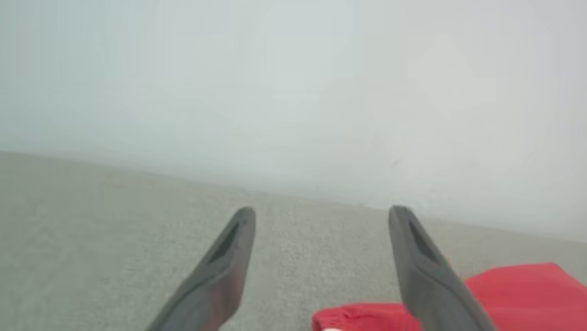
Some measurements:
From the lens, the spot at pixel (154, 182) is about thirty-five centimetres away.
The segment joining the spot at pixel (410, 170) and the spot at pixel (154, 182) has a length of thirty-nine centimetres.
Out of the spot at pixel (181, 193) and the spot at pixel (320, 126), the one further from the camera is the spot at pixel (320, 126).
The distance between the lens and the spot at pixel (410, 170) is fifty-five centimetres.
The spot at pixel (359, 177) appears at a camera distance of fifty-six centimetres.
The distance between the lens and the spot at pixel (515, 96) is fifty centimetres.
